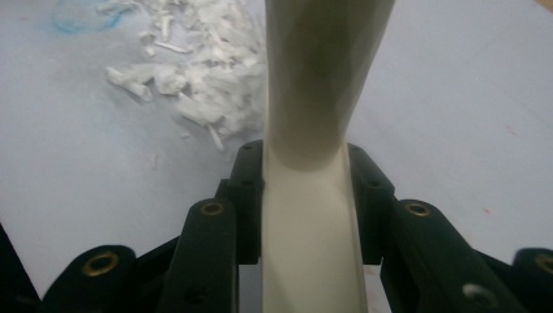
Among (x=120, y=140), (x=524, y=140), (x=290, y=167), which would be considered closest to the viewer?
(x=290, y=167)

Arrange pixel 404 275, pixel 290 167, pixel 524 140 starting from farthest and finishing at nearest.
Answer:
pixel 524 140
pixel 290 167
pixel 404 275

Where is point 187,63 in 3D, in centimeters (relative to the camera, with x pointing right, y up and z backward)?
(-6.6, 6.9, -21.0)

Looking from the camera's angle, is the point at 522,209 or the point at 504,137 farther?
the point at 504,137

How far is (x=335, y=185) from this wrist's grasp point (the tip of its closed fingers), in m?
0.026

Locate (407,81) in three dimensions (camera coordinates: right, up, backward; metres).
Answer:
(0.109, 0.062, -0.234)

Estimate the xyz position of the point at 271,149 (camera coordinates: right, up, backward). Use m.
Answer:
(-0.001, 0.002, -0.098)

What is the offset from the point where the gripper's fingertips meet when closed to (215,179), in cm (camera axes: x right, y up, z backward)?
(-4.6, -0.8, -6.4)

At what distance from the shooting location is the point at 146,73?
7.91 inches

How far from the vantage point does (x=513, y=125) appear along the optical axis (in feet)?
0.751

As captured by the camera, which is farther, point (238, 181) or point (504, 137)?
point (504, 137)

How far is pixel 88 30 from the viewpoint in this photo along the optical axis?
0.212m

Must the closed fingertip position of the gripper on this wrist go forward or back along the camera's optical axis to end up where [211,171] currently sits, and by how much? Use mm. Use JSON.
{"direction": "forward", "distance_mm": 66}

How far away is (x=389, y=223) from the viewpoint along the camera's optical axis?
0.249ft

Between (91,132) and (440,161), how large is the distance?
23.8 centimetres

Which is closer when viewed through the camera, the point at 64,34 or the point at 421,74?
the point at 64,34

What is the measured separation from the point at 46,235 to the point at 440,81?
296 mm

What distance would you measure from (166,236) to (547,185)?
0.878 feet

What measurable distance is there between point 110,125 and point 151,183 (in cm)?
5.0

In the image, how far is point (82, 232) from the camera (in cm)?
15.4

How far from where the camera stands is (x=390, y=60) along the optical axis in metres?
0.241

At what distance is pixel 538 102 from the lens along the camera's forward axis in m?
0.244

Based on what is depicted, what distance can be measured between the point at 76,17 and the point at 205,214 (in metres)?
0.233

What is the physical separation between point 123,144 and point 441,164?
21.8 centimetres

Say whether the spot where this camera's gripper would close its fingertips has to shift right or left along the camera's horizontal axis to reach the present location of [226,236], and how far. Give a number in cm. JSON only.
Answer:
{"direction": "left", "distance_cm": 2.0}

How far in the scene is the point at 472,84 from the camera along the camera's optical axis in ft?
0.797

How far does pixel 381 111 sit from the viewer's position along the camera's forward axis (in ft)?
0.711
